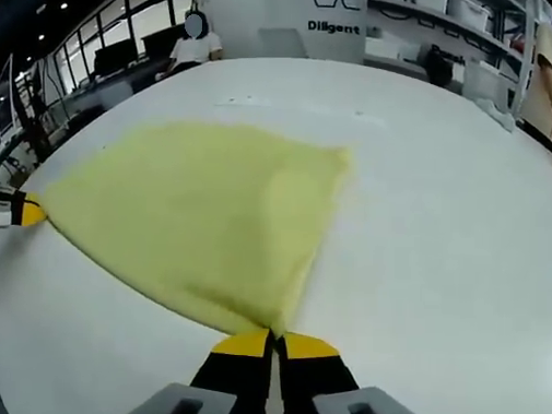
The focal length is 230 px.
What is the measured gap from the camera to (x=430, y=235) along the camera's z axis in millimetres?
162

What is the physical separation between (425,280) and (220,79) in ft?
2.118

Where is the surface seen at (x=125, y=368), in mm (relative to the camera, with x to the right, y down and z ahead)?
(-96, 100, 95)

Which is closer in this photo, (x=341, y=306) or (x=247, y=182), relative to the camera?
(x=341, y=306)

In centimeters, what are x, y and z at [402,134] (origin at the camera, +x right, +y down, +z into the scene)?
(18.4, -10.8, 28.9)

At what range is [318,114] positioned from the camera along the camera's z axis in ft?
1.084

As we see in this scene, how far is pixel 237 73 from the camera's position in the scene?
596 millimetres

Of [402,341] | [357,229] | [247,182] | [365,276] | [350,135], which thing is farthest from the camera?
[350,135]

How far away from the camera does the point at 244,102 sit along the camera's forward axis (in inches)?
15.12

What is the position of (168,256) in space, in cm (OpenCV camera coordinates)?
(-7.8, 3.5, 15.2)

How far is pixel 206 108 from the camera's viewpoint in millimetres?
376

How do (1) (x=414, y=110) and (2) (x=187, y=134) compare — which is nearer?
(2) (x=187, y=134)

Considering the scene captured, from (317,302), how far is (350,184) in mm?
120

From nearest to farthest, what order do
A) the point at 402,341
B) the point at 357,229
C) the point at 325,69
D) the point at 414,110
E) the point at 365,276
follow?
the point at 402,341
the point at 365,276
the point at 357,229
the point at 414,110
the point at 325,69

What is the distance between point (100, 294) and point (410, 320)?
0.740 ft

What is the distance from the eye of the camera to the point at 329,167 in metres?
0.222

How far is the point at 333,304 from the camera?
0.129 meters

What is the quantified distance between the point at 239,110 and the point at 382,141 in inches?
8.78

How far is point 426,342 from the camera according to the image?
4.05 inches

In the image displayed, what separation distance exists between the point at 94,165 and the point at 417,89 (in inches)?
31.56

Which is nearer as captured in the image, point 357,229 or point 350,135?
point 357,229

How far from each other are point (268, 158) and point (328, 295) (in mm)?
149

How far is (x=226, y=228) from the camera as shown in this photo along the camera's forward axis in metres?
0.165
